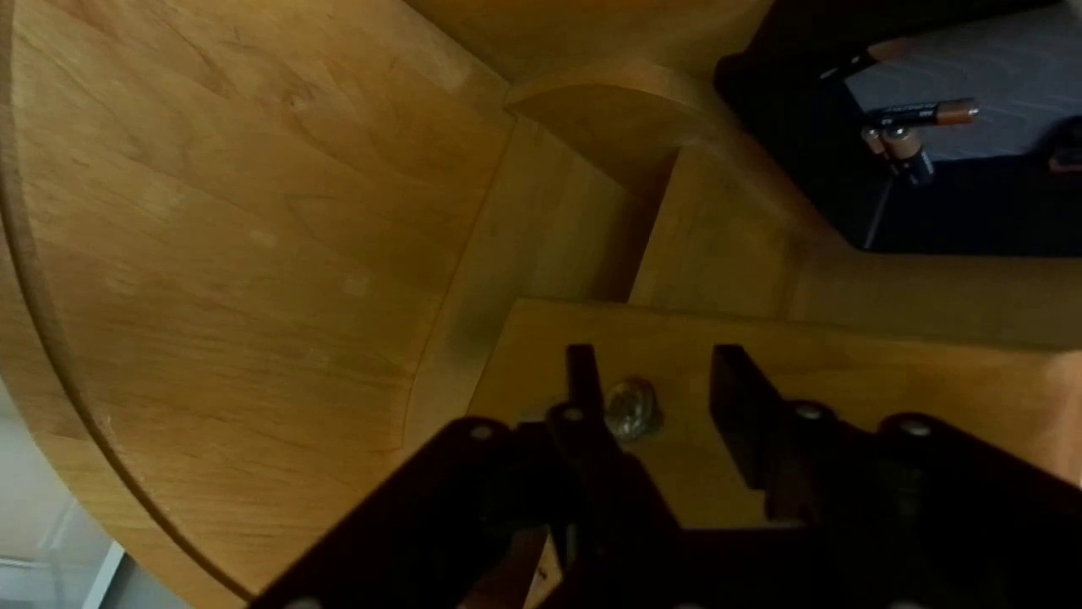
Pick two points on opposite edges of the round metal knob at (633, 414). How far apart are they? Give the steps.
True size ≈ 1.9 cm
Endpoints: (622, 380), (641, 438)
Apparent size = sqrt((641 - 622)^2 + (438 - 380)^2) = 61 px
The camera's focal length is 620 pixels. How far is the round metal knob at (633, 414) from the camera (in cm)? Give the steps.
Distance from the camera = focal length * true size / apparent size = 620 * 1.9 / 61 = 19.3 cm
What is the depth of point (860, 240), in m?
0.34
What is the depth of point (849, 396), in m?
0.16
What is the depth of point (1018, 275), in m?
0.34
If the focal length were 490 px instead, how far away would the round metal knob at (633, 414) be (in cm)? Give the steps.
Distance from the camera = focal length * true size / apparent size = 490 * 1.9 / 61 = 15.3 cm
